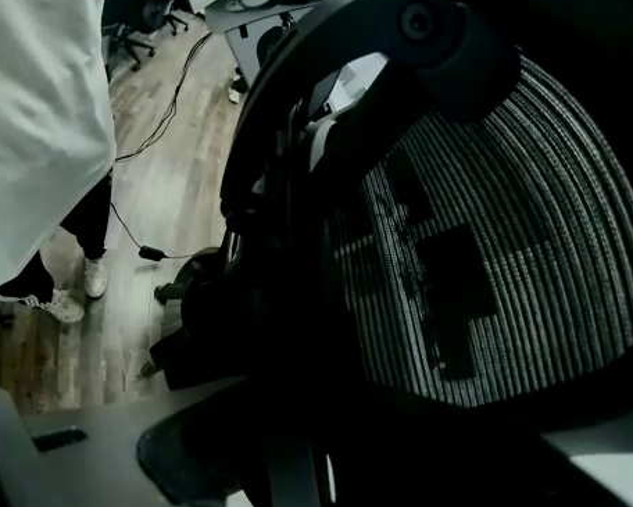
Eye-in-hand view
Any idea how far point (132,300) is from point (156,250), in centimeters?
About 24.9 cm, straight-line.
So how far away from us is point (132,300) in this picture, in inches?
It's 27.1 in away.
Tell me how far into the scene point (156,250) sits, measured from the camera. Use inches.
30.5 in or so.
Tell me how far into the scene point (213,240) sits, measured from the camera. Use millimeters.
Roughly 1130 mm from the viewpoint.
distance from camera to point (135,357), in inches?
Estimated at 23.9 in.
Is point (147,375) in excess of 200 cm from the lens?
No.
